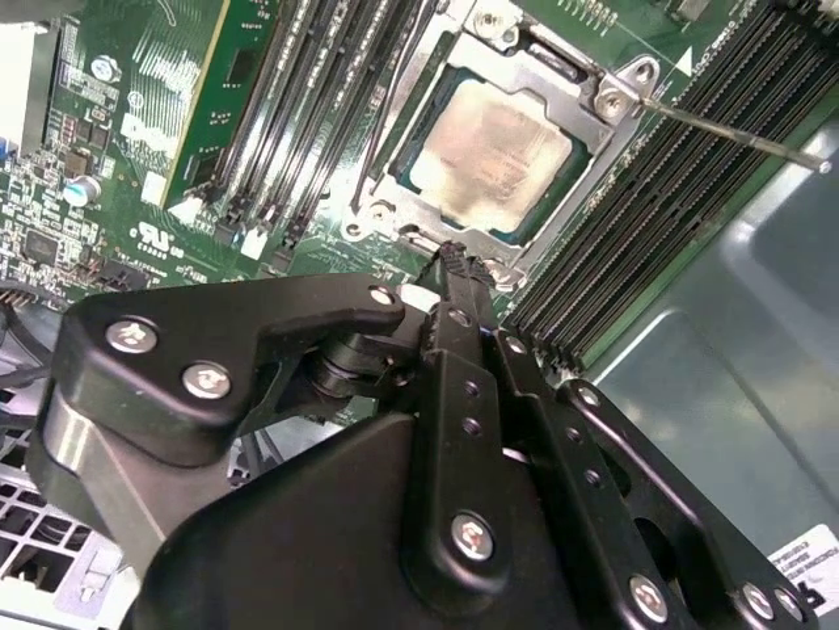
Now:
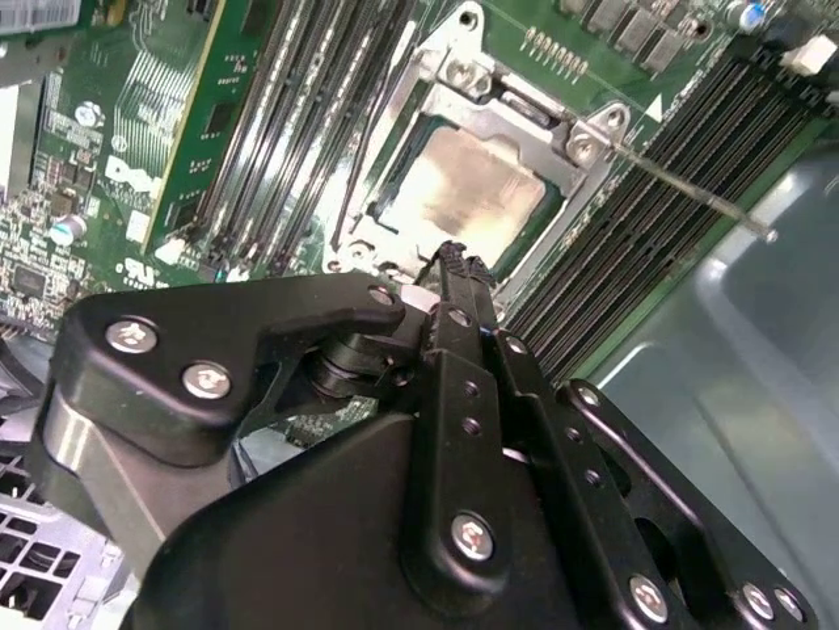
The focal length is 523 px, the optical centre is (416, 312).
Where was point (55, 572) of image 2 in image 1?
[67, 546]
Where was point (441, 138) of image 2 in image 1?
[466, 92]
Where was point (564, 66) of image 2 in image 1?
[593, 16]
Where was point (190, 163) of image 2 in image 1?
[211, 114]
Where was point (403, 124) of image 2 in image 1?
[427, 78]
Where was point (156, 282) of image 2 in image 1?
[171, 248]
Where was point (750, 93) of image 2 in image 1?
[784, 45]
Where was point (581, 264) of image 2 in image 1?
[605, 227]
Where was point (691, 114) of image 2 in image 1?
[723, 67]
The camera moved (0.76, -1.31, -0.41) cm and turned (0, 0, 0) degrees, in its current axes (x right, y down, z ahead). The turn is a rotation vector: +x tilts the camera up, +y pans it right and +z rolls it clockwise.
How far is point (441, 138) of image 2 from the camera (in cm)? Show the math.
Same point in image 1: (466, 92)
Lens distortion: small
Without the rotation = (466, 92) rotated by (0, 0, 0) degrees = (466, 92)
Parallax in y = 92 − 138 = -46 px
Pixels from centre = 92 − 312 = -220 px
Depth = (focal length × move down − pixels from centre × move ahead) ÷ parallax = (523 × (-1.31) − (-220) × (-0.41)) ÷ (-46) = (-685.13 − 90.2) ÷ (-46) = -775.33 ÷ (-46) = 16.9 cm
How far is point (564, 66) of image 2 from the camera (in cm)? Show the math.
Same point in image 1: (593, 16)
Lens distortion: small
Without the rotation = (593, 16) rotated by (0, 0, 0) degrees = (593, 16)
Parallax in y = 16 − 66 = -50 px
Pixels from centre = 16 − 312 = -296 px
Depth = (focal length × move down − pixels from centre × move ahead) ÷ parallax = (523 × (-1.31) − (-296) × (-0.41)) ÷ (-50) = (-685.13 − 121.36) ÷ (-50) = -806.49 ÷ (-50) = 16.1 cm
